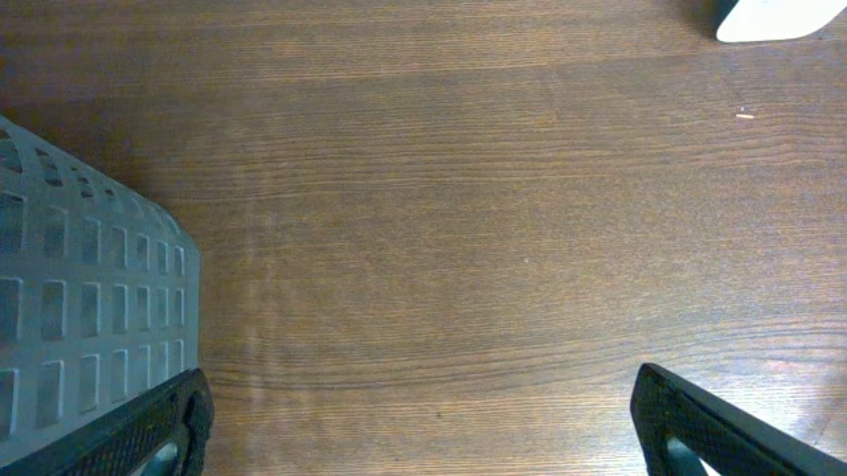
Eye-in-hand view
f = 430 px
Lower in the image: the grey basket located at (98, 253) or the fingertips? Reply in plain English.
In the image, the fingertips appear lower than the grey basket located at (98, 253).
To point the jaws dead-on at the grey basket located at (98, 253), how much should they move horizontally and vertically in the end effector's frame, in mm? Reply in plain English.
In gripper coordinates, pointing the fingers straight at the grey basket located at (98, 253) calls for a shift of 169mm left and 32mm down.
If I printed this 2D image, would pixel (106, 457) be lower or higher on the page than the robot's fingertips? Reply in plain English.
In the 2D image, pixel (106, 457) appears lower than the robot's fingertips.
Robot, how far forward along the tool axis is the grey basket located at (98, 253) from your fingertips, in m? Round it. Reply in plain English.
Along the gripper's pointing direction, the grey basket located at (98, 253) lies ahead of the fingertips by 0.12m.
